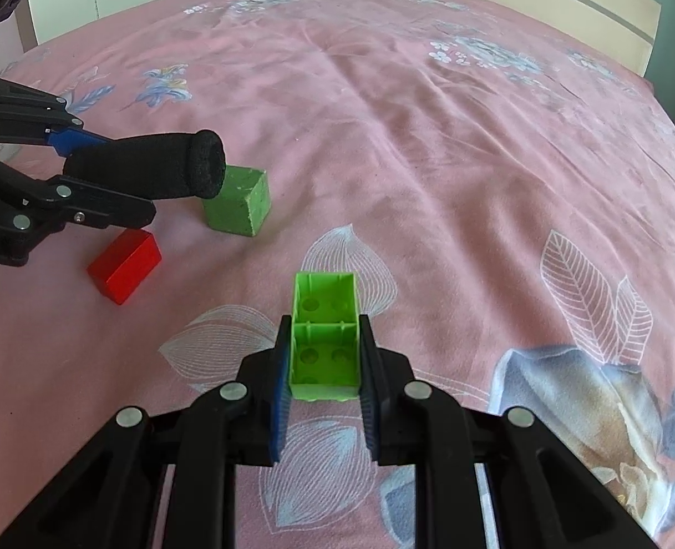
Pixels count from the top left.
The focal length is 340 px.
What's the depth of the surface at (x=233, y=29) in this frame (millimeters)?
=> Close to 424 mm.
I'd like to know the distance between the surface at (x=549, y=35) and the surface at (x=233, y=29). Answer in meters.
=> They're about 1.279 m apart.
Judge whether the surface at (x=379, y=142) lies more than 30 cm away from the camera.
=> No.
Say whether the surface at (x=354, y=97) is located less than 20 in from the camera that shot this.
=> Yes.
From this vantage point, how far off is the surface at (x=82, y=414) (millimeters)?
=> Somewhere near 112 mm.
